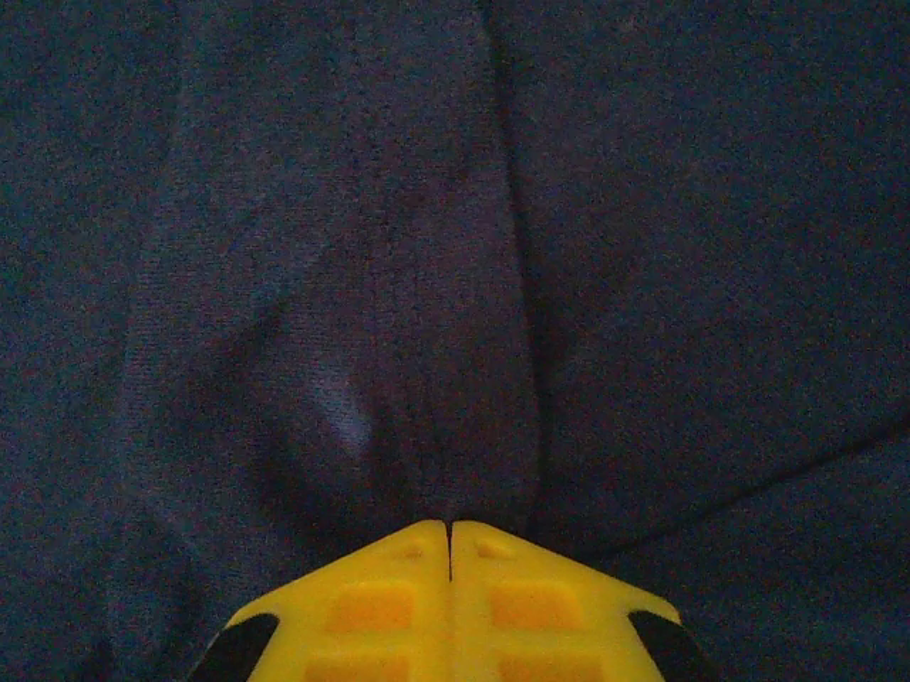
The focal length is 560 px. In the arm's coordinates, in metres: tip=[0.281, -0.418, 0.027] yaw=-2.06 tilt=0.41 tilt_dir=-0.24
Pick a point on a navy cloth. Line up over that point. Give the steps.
Navy cloth: pixel (545, 270)
Spot straight below the gripper: (452, 549)
Error right in the picture: about 0.015 m
Error up in the picture: about 0.048 m
Picture right, in the arm's axes = (cos(yaw), sin(yaw)) = (cos(-2.06), sin(-2.06)) = (-0.470, -0.883)
Picture up, in the arm's axes = (-sin(yaw), cos(yaw)) = (0.883, -0.470)
Move = error right * picture right + error up * picture up = 0.015 * (-0.470, -0.883) + 0.048 * (0.883, -0.470) = (0.035, -0.036) m
Target = tip + move = (0.281, -0.418) + (0.035, -0.036) = (0.316, -0.454) m
Distance to move = sqrt(0.035^2 + (-0.036)^2) = 0.050 m
Lined up before the move (within 0.02 m)? 0.050 >= 0.02, so no
